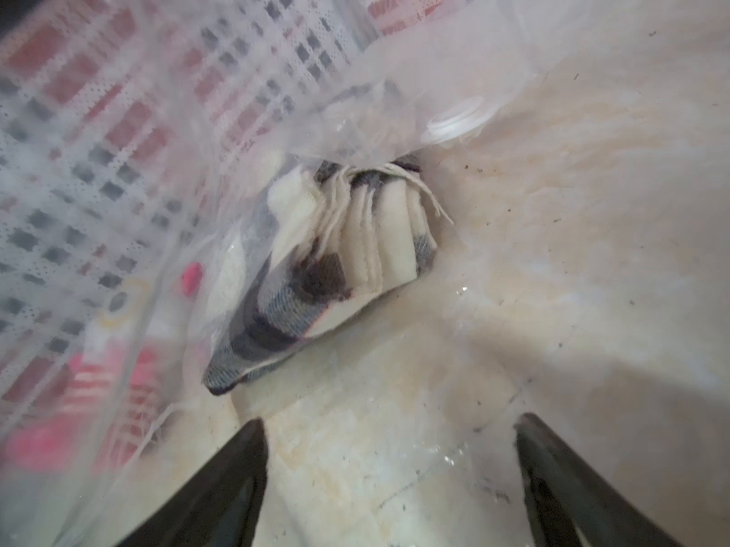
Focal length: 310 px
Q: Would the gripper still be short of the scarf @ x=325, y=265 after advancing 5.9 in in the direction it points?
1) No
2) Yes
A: 1
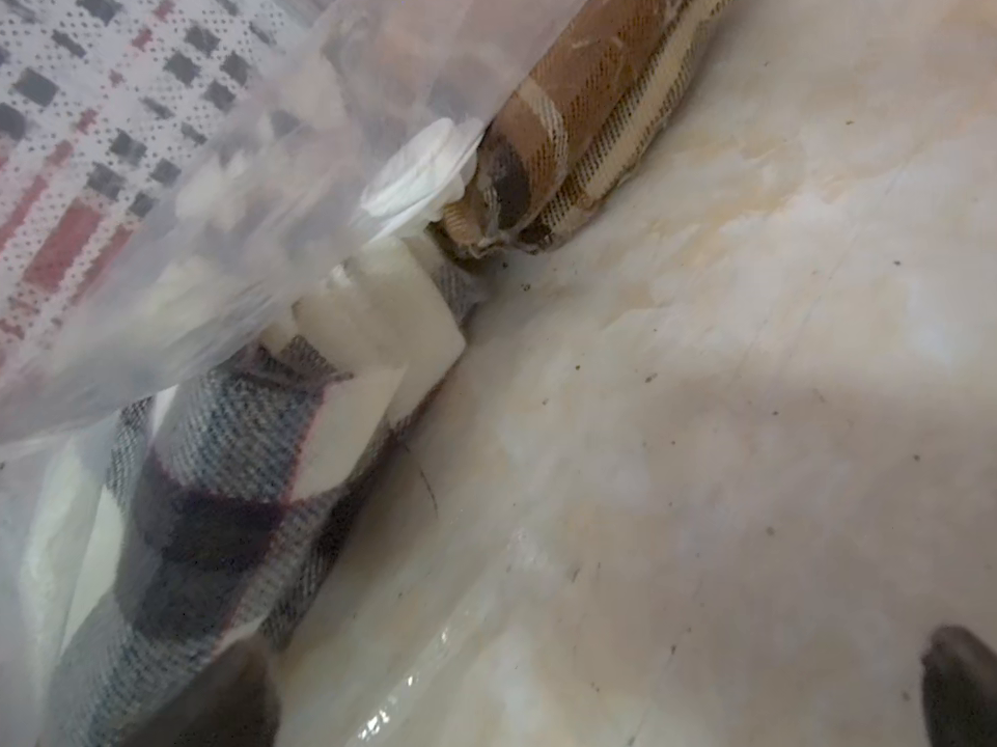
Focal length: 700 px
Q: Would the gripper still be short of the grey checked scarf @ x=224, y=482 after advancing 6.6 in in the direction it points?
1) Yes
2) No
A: 2
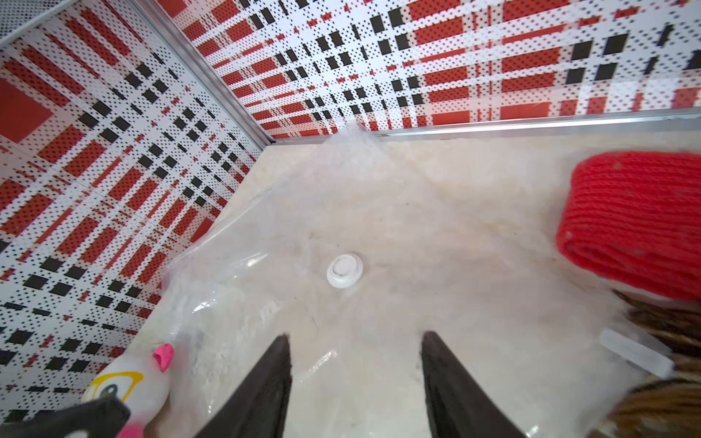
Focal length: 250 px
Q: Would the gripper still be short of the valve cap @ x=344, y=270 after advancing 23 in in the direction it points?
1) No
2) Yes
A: 1
